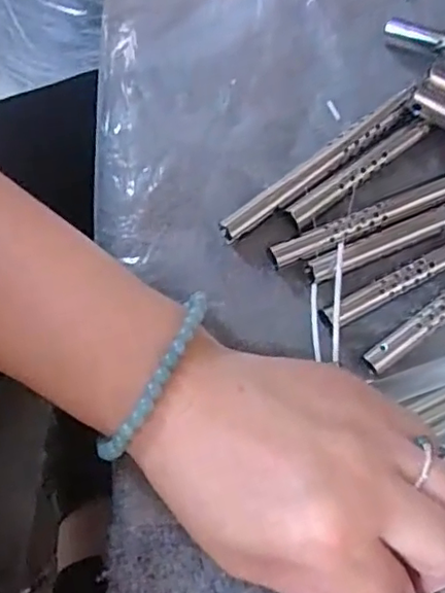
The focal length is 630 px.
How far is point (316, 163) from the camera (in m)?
0.264
